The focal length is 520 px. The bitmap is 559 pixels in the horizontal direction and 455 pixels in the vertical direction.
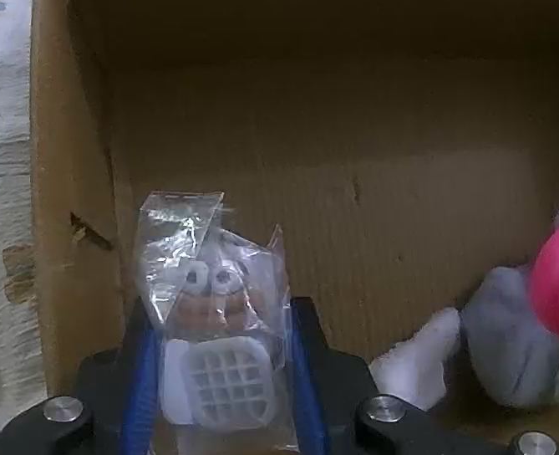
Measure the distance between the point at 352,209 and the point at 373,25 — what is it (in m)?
0.081

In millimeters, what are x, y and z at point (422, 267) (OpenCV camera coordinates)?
(64, 19, 226)

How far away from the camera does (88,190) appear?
0.163m

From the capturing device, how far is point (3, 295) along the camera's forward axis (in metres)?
0.212

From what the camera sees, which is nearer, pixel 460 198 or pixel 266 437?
pixel 266 437

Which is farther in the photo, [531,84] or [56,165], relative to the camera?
[531,84]

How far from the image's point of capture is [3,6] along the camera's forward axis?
12.21 inches

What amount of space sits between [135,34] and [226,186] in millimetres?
75

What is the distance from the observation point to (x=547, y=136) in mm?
251

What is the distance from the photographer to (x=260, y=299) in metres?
0.115

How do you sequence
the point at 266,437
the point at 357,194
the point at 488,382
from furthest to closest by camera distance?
1. the point at 357,194
2. the point at 488,382
3. the point at 266,437

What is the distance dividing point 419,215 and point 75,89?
0.513ft

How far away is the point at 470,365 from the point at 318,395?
153 millimetres

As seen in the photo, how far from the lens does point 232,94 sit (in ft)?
0.742

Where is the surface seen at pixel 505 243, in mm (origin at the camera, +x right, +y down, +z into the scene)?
(111, 10, 235)

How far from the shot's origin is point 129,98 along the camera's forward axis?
0.714 ft

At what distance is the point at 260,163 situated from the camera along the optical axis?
224mm

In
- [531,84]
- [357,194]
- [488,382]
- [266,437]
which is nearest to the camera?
[266,437]

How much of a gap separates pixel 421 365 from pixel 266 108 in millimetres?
129

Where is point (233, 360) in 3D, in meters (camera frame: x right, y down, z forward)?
(-0.009, 0.028, 0.105)

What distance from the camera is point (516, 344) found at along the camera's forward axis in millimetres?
190

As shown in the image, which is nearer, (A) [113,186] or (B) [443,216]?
(A) [113,186]

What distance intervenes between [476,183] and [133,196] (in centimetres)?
16.1
